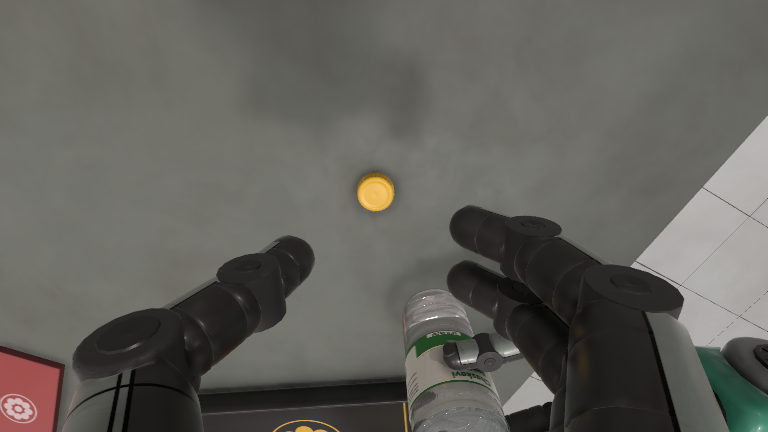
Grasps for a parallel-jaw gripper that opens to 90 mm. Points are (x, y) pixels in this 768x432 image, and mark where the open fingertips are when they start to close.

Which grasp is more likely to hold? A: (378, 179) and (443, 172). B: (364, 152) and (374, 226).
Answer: B

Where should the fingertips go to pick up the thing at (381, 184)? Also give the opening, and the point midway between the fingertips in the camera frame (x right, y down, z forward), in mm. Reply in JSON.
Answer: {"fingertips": [[346, 188], [405, 192]], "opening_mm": 51, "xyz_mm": [-7, -22, 284]}

